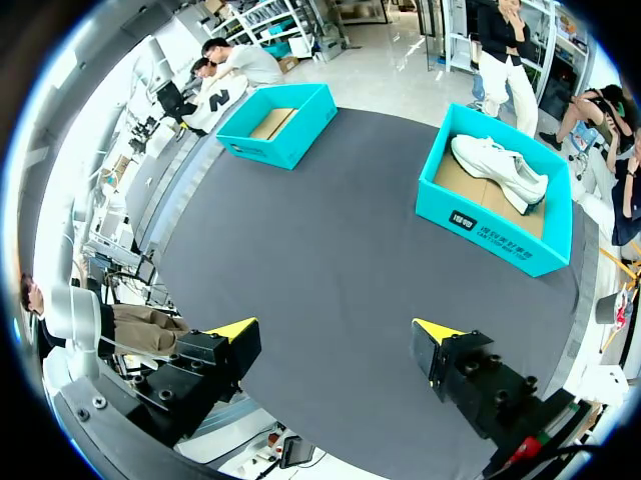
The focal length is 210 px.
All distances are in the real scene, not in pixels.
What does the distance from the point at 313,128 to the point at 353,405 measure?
801mm

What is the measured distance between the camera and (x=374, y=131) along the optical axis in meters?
0.591

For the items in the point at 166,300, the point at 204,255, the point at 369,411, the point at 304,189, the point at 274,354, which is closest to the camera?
the point at 369,411

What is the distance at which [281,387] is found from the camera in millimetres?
442

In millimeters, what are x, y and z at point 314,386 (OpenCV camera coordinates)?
(-51, 338, 423)

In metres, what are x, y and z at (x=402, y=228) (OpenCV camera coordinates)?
(0.155, -0.042, 0.479)

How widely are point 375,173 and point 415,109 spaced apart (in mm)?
1598

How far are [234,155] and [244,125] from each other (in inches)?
5.57

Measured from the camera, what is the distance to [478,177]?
449 millimetres

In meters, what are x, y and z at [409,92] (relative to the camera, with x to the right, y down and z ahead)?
(0.749, -1.581, 1.644)

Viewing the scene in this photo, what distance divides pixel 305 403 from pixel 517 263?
61.0cm

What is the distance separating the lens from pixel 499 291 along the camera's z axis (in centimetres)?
36.8

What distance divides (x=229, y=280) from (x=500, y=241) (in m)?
0.716

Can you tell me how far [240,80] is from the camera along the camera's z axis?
1.727 feet

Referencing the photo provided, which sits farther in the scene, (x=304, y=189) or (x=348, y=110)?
(x=348, y=110)

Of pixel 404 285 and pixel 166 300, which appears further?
pixel 166 300

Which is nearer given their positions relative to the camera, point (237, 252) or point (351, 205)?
point (351, 205)

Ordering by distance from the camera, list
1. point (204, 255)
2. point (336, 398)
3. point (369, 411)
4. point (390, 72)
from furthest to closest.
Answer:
point (390, 72)
point (204, 255)
point (336, 398)
point (369, 411)

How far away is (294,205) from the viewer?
0.586 metres

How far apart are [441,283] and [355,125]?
1.820 feet

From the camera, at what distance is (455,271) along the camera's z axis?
414mm

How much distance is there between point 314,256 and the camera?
52.1cm

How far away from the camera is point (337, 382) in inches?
16.28
